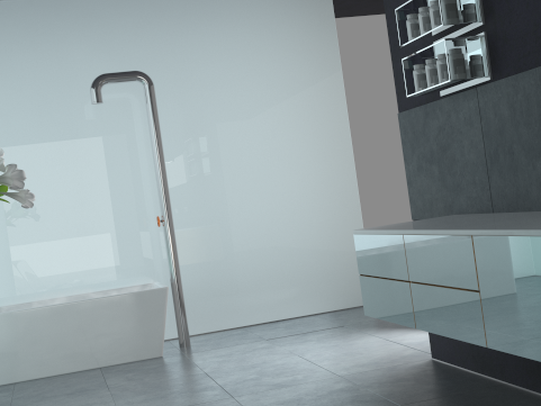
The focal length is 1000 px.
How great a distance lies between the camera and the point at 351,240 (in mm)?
11307

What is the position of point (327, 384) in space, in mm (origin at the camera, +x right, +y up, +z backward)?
(408, -1284, -7053)

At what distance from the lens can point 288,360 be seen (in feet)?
27.3

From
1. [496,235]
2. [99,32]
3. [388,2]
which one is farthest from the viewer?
[99,32]

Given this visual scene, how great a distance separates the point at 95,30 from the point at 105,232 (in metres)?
2.14

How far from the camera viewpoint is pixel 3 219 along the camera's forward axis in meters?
10.5

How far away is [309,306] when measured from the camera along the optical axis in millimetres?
11173

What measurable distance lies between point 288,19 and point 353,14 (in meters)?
3.05

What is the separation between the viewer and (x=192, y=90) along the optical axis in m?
11.0

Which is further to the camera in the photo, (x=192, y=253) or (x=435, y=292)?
(x=192, y=253)

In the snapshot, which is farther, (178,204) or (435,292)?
(178,204)

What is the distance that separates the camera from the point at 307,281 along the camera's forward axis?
11.2 m

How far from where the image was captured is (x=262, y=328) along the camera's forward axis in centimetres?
1063

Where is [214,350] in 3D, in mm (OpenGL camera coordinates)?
(-532, -1405, -9571)

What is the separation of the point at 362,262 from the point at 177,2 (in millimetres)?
5538

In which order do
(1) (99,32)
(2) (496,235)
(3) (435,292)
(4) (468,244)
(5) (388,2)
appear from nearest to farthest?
(2) (496,235)
(4) (468,244)
(3) (435,292)
(5) (388,2)
(1) (99,32)

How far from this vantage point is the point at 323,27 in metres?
11.3

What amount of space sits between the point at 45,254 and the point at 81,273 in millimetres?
416

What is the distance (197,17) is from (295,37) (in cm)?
111

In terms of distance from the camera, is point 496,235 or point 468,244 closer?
point 496,235

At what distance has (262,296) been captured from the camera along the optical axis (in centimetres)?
1106

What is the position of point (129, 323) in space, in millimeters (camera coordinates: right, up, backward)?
(-1326, -1141, -9576)

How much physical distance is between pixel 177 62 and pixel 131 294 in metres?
2.76
